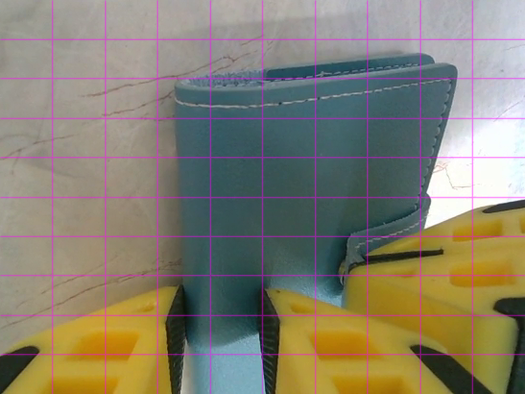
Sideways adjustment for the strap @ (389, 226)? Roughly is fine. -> right: 2 in
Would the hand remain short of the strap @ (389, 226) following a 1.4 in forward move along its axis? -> no
